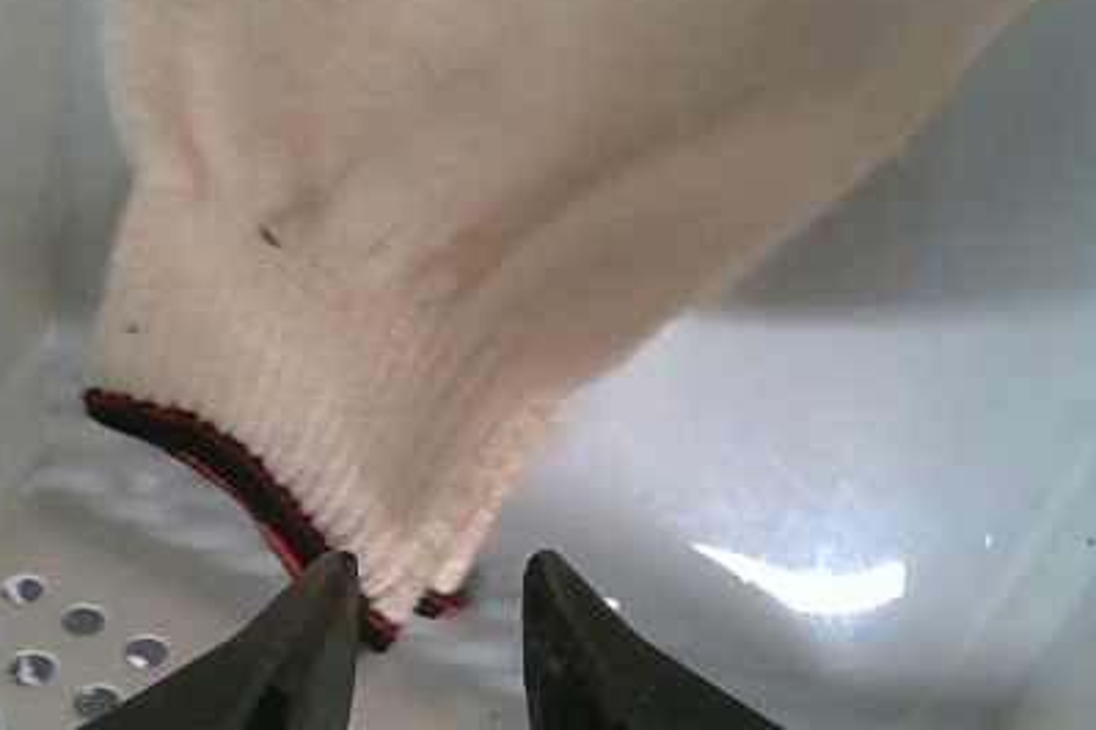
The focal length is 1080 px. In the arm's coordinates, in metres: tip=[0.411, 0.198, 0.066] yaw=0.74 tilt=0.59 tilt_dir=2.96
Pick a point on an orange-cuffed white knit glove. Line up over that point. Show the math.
Orange-cuffed white knit glove: at (497, 50)
Going straight down, the gripper lands at: (494, 511)
Error right in the picture ≈ -0.002 m
Error up in the picture ≈ 0.067 m
Picture right, in the arm's axes = (cos(yaw), sin(yaw)) = (cos(0.74), sin(0.74)) = (0.738, 0.674)
Picture up, in the arm's axes = (-sin(yaw), cos(yaw)) = (-0.674, 0.738)
Move = error right * picture right + error up * picture up = -0.002 * (0.738, 0.674) + 0.067 * (-0.674, 0.738) = (-0.047, 0.048) m
Goal = tip + move = (0.411, 0.198) + (-0.047, 0.048) = (0.364, 0.246) m
Length of the move = sqrt((-0.047)^2 + 0.048^2) = 0.067 m
Lined up to begin with (within 0.02 m)? 0.067 >= 0.02, so no
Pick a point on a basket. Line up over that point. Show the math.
Basket: at (981, 483)
Going straight down, the gripper lands at: (494, 511)
Error right in the picture ≈ 0.069 m
Error up in the picture ≈ 0.006 m
Picture right, in the arm's axes = (cos(yaw), sin(yaw)) = (cos(0.74), sin(0.74)) = (0.738, 0.674)
Picture up, in the arm's axes = (-sin(yaw), cos(yaw)) = (-0.674, 0.738)
Move = error right * picture right + error up * picture up = 0.069 * (0.738, 0.674) + 0.006 * (-0.674, 0.738) = (0.047, 0.051) m
Goal = tip + move = (0.411, 0.198) + (0.047, 0.051) = (0.458, 0.249) m
Length of the move = sqrt(0.047^2 + 0.051^2) = 0.069 m
Lined up to begin with (within 0.02 m)? 0.069 >= 0.02, so no
